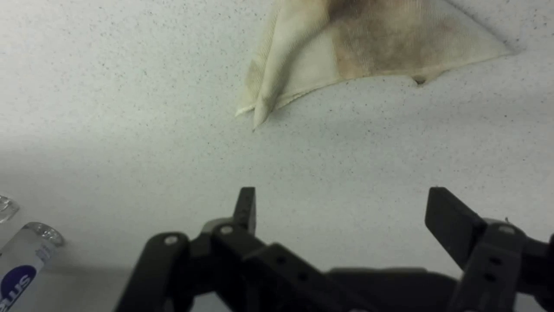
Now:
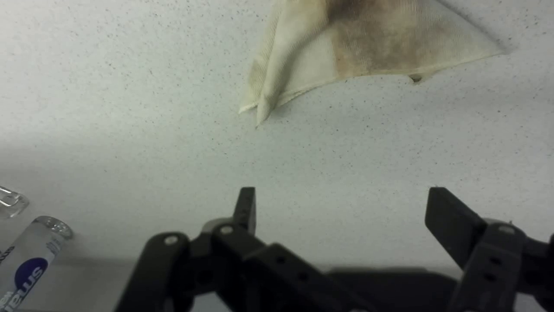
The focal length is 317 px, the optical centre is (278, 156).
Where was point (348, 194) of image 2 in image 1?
[348, 202]
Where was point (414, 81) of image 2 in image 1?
[418, 84]
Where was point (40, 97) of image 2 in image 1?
[30, 98]
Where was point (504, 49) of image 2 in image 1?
[512, 50]
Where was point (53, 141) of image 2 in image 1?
[44, 144]
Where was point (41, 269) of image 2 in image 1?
[29, 277]
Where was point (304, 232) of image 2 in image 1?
[303, 241]
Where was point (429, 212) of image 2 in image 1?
on the gripper
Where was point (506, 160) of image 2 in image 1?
[513, 167]
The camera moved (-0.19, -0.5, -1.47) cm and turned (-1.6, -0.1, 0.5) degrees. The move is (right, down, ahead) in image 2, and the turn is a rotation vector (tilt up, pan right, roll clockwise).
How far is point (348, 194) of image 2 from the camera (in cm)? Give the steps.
In image 1: (348, 202)
Lens distortion: small
Without the rotation = (348, 202) rotated by (1.6, 0.1, -0.5) degrees = (349, 192)
Parallax in y = 192 - 194 = -2 px, too small to triangulate
Estimated depth: about 45.8 cm
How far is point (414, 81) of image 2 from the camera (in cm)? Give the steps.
In image 1: (418, 84)
Lens distortion: small
Without the rotation = (418, 84) rotated by (1.6, 0.1, -0.5) degrees = (419, 73)
Parallax in y = 73 - 81 = -8 px, too small to triangulate
Estimated depth: about 33.0 cm
